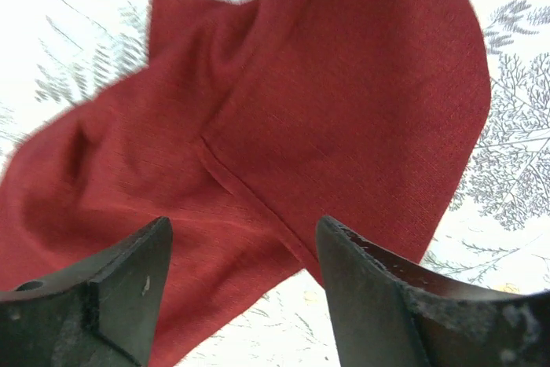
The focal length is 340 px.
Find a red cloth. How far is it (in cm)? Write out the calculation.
Location: (301, 113)
Endpoints: (115, 85), (430, 237)
Apparent size = √((430 − 115)² + (237 − 85)²) = 350 px
Real size ≈ 22.4 cm
Depth = focal length × real size / apparent size = 340 × 22.4 / 350 = 21.8 cm
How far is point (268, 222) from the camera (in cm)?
22.9
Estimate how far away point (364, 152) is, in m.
0.212
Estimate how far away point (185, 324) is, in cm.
27.5
